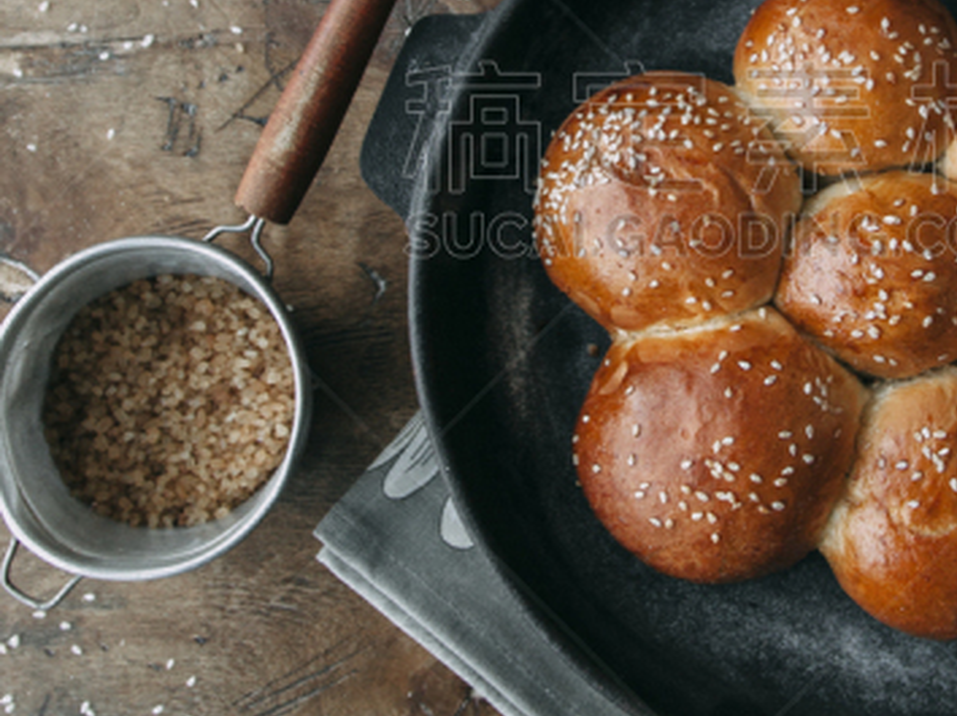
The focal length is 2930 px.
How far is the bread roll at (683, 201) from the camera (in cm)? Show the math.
Edges: (535, 201), (801, 201)
Actual size ≈ 7.7 cm
Size in the image = 801 − 535 = 266 px
Distance from the camera = focal length × actual size ÷ size in the image = 2930 × 7.7 ÷ 266 = 84.8 cm
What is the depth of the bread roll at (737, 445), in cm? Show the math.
Edges: (573, 445), (855, 445)
Actual size ≈ 8.1 cm
Size in the image = 855 − 573 = 282 px
Distance from the camera = focal length × actual size ÷ size in the image = 2930 × 8.1 ÷ 282 = 84.2 cm
